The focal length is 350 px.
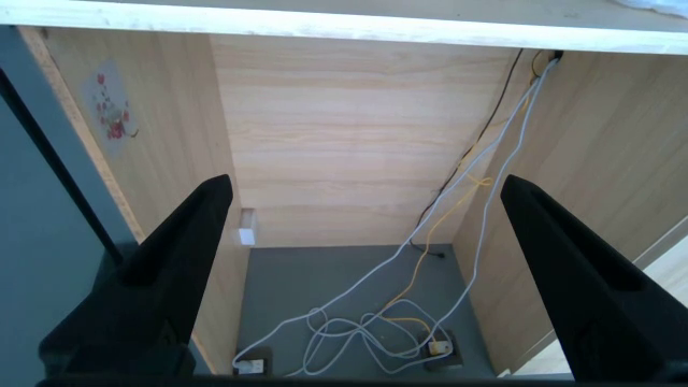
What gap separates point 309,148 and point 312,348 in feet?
1.926

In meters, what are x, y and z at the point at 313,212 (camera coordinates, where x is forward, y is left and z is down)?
(1.156, 0.105, 0.019)

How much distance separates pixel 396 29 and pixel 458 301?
107.4 centimetres

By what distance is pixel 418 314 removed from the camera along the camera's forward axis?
1.171 metres

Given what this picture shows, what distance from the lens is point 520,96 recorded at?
91.2 cm

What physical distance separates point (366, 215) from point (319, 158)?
28.9 cm

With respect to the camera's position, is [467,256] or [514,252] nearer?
[514,252]

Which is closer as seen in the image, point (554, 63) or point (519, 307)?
point (554, 63)

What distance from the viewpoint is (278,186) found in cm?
106.0

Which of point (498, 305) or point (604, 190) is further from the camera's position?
point (498, 305)

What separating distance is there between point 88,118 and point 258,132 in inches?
22.77

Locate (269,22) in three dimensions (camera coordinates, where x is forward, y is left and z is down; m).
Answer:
(0.270, 0.058, -0.138)

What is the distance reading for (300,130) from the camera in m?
0.925

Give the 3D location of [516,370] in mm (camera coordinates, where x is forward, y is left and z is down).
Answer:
(993, -459, 441)

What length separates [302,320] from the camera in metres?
1.131

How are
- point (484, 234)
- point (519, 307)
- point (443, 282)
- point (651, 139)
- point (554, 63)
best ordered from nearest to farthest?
point (651, 139)
point (554, 63)
point (519, 307)
point (484, 234)
point (443, 282)

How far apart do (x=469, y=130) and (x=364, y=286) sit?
0.592 m

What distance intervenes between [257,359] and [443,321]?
1.903 feet

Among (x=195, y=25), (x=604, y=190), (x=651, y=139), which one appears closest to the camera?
(x=195, y=25)

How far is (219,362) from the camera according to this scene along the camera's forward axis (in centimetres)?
88.0

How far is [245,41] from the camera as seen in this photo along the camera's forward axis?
0.754 m

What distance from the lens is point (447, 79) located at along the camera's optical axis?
865 millimetres

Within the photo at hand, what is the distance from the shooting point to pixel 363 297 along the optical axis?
3.905 feet
